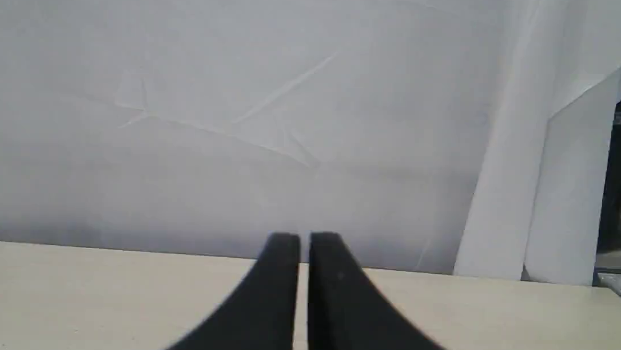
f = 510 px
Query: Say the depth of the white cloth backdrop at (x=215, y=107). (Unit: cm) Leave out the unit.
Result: 68.6
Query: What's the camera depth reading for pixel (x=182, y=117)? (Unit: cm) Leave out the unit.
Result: 68.8
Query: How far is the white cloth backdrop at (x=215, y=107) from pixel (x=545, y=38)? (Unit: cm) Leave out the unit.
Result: 43.7
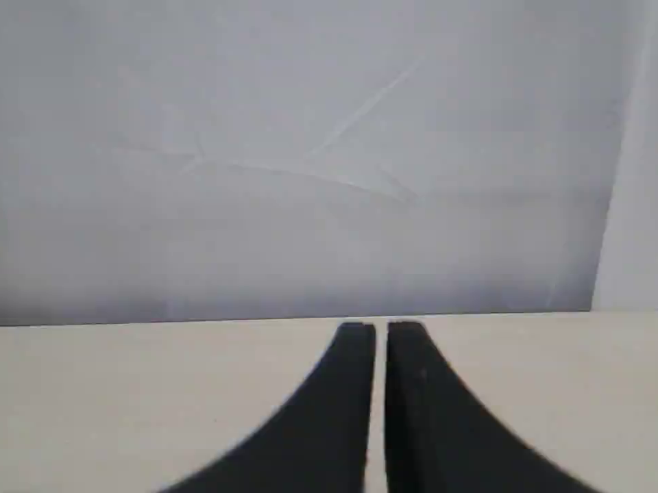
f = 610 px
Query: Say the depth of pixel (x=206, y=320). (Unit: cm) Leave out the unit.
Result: 76.9
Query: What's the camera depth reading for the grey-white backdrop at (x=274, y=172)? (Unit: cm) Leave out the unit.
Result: 70.1
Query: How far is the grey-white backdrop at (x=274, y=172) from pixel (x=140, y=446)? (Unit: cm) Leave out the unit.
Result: 32.7
